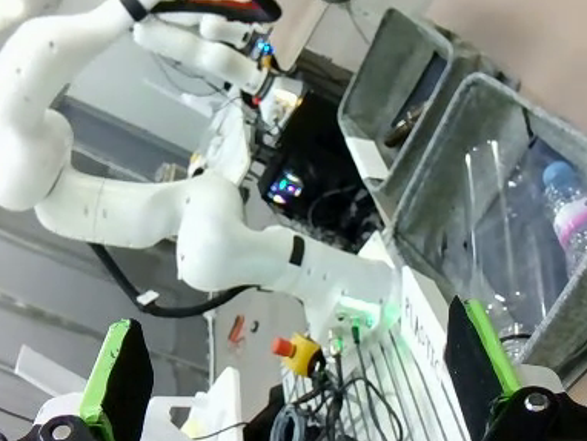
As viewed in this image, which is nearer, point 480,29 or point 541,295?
point 541,295

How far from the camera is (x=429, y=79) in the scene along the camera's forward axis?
84.4 cm

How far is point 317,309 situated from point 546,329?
23.57 inches

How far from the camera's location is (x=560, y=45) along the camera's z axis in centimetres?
63.2

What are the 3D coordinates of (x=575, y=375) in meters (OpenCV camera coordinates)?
(0.237, 0.131, 0.419)

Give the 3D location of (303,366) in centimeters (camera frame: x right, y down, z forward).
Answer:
(2.1, 27.9, 104.8)

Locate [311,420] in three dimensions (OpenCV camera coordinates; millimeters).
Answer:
(34, 359, 966)

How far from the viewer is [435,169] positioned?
0.613 meters

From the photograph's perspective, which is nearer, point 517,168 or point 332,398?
point 517,168

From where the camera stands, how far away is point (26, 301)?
3.447 m

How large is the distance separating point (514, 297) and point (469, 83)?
0.747ft

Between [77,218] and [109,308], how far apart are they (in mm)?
3214

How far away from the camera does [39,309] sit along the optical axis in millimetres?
3461

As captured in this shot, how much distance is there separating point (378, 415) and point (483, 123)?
49.1 centimetres

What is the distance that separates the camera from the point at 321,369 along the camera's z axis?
3.346 feet

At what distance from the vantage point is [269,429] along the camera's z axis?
3.659ft

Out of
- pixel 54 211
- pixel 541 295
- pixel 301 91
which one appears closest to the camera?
pixel 541 295

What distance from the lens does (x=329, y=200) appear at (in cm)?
255.0

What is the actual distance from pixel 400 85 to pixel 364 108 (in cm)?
6.9

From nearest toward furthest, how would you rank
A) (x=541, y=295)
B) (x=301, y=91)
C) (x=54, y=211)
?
(x=541, y=295) < (x=54, y=211) < (x=301, y=91)

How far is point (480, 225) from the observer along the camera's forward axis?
61.2 cm

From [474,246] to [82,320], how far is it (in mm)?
3460

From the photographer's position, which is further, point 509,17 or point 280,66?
point 280,66
